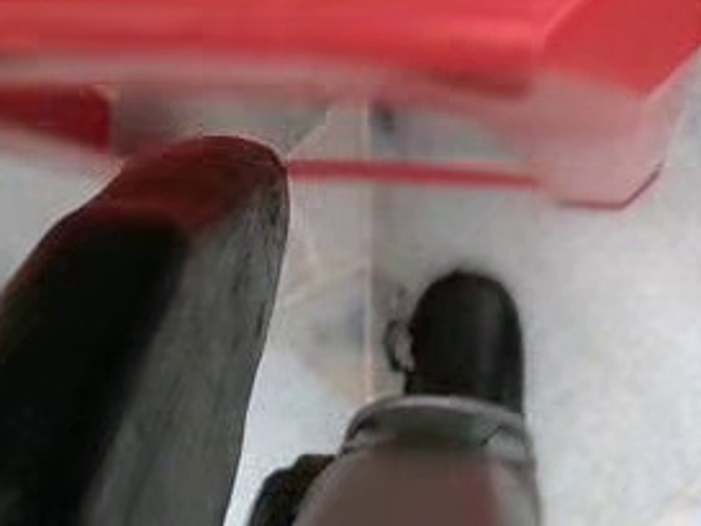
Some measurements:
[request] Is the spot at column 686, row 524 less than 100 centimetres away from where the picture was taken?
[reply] Yes.
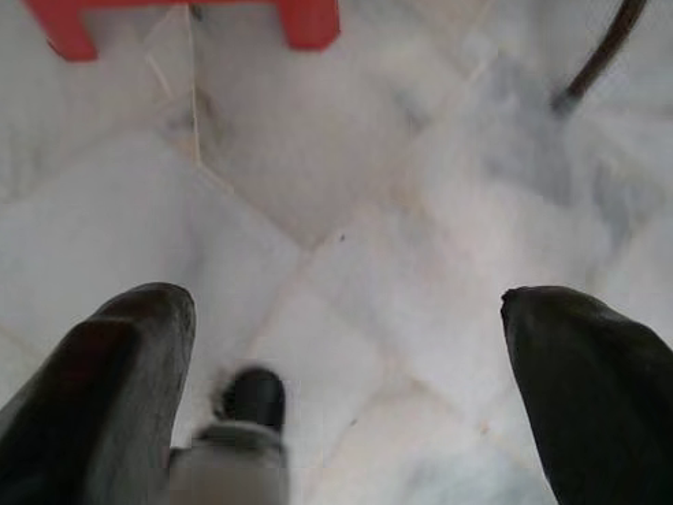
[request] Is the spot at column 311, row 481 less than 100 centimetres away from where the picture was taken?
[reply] Yes.
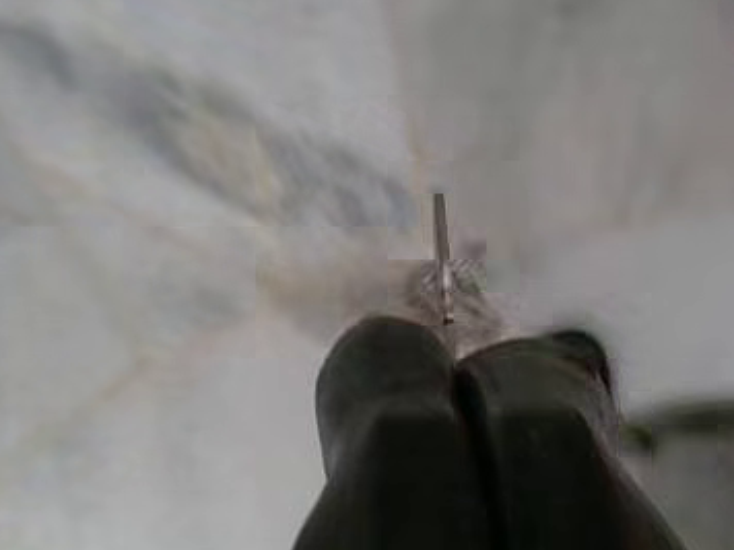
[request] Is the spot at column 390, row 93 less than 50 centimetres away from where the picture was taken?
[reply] No.
